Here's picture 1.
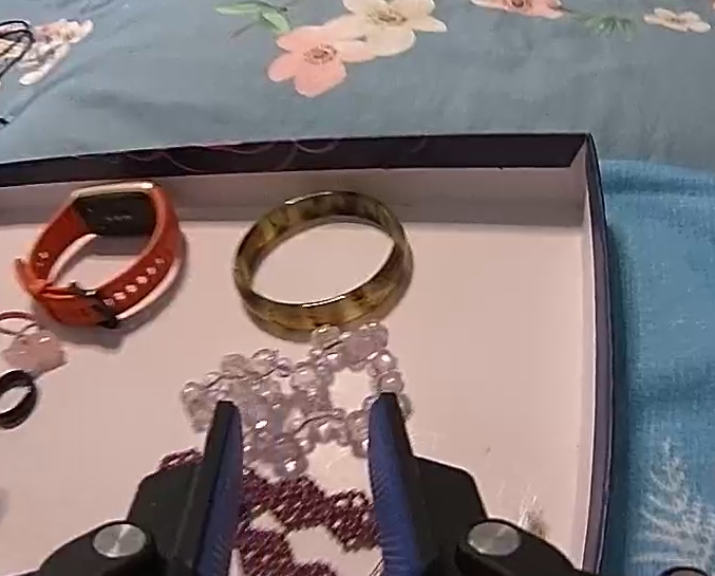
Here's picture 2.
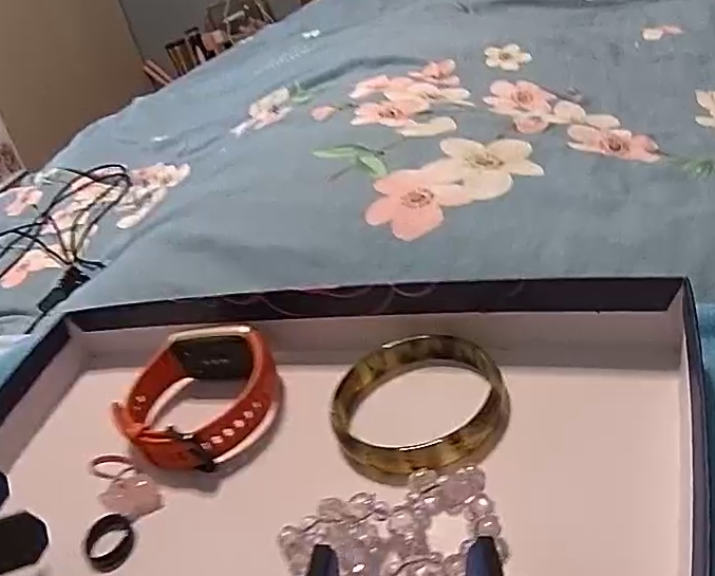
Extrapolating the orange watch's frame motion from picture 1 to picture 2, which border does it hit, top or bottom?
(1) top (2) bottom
(2)
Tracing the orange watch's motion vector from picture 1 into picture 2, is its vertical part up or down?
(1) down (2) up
(1)
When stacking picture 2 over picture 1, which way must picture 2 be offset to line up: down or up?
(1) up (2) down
(1)
